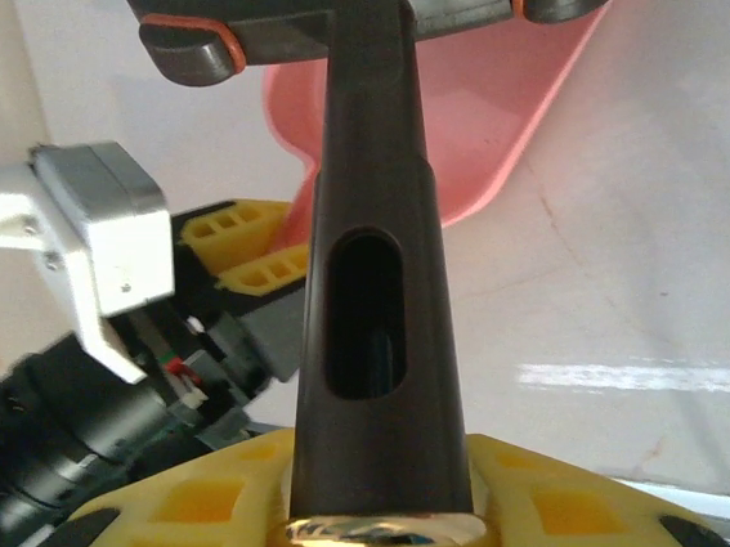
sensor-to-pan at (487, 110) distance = 21.6 centimeters.
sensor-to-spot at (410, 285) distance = 7.6 centimeters.
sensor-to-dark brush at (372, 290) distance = 8.2 centimeters.
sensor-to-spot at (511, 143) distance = 21.1 centimeters.
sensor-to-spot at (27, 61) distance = 68.9 centimeters.
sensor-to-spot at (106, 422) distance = 19.1 centimeters.
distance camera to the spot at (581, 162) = 19.3 centimeters.
